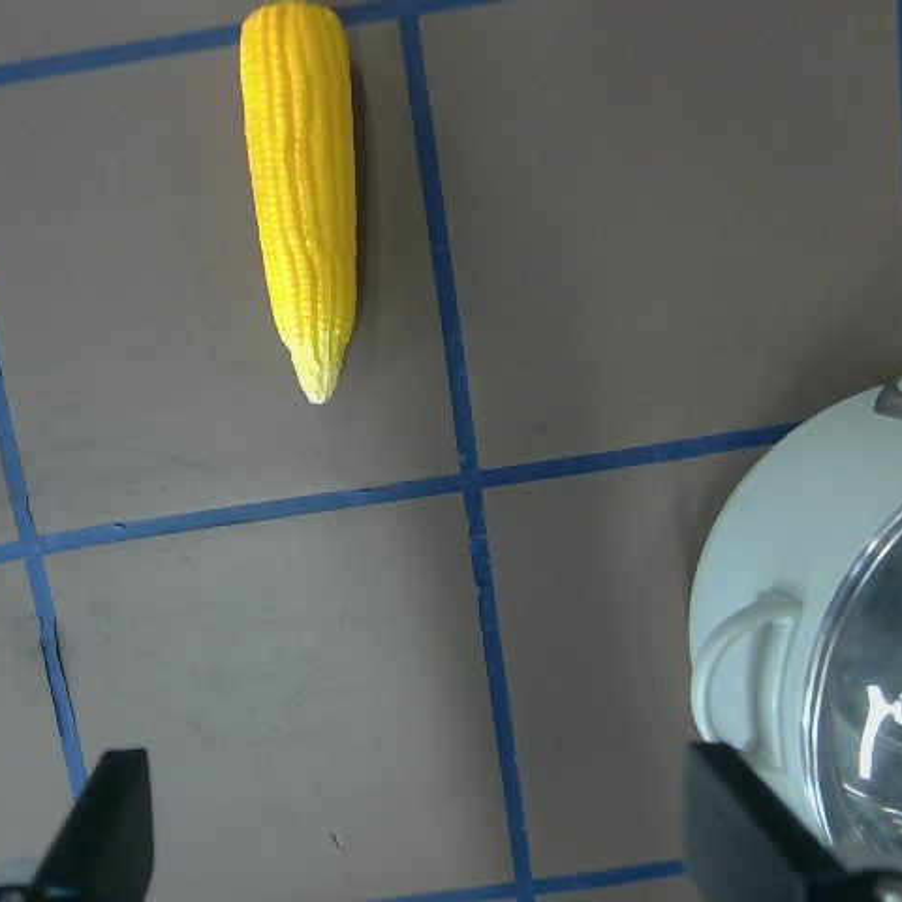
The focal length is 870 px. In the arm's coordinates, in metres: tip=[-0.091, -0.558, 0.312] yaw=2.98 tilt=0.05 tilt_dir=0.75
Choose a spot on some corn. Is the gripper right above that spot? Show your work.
Corn: pixel (295, 89)
Where the gripper would land: (381, 479)
Offset right in the image ≈ -0.037 m
Offset up in the image ≈ 0.186 m
Image right, in the arm's axes = (cos(yaw), sin(yaw)) = (cos(2.98), sin(2.98)) = (-0.987, 0.161)
Image up, in the arm's axes = (-sin(yaw), cos(yaw)) = (-0.161, -0.987)
Move = offset right * image right + offset up * image up = -0.037 * (-0.987, 0.161) + 0.186 * (-0.161, -0.987) = (0.007, -0.190) m
Target = tip + move = (-0.091, -0.558) + (0.007, -0.190) = (-0.084, -0.748) m
Length of the move = sqrt(0.007^2 + (-0.190)^2) = 0.190 m
Lined up (within 0.02 m)? 0.190 >= 0.02, so no
